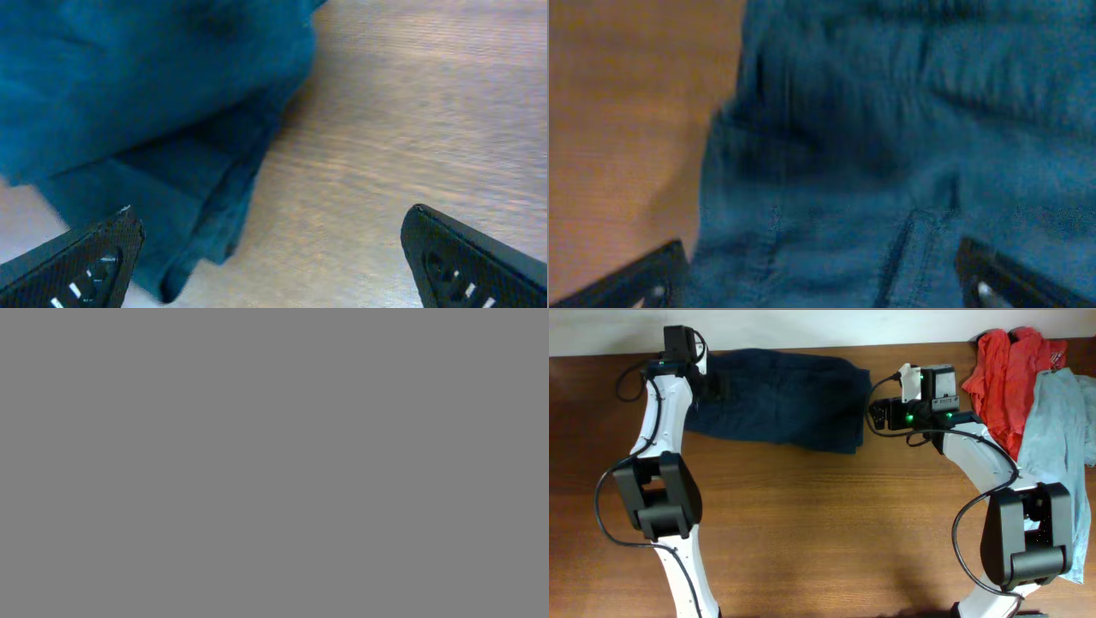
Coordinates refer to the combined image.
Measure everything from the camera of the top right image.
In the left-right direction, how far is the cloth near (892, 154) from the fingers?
47 mm right
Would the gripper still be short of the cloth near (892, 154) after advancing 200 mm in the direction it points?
nope
